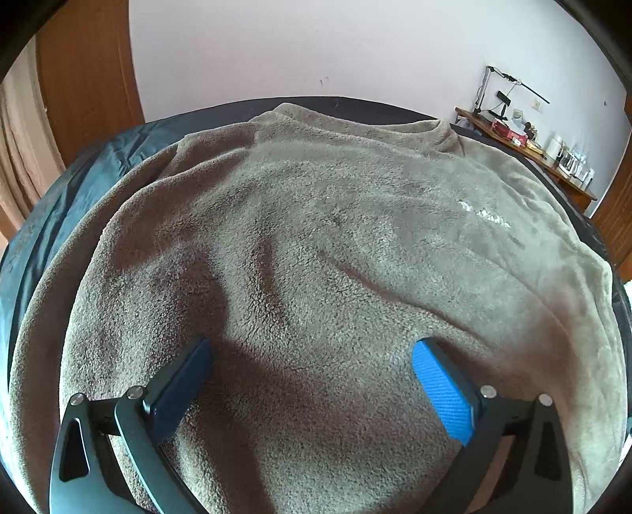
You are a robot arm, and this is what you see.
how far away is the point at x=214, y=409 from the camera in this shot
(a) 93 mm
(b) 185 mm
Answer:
a
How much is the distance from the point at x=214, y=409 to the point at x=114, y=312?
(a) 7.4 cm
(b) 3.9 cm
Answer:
a
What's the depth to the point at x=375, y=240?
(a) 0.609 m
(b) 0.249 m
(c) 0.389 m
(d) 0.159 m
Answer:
d
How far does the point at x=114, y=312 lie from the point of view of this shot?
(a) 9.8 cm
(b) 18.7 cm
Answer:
a
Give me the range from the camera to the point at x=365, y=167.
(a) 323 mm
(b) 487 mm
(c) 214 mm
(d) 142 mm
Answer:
c
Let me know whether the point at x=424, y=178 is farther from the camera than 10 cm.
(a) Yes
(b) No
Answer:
a
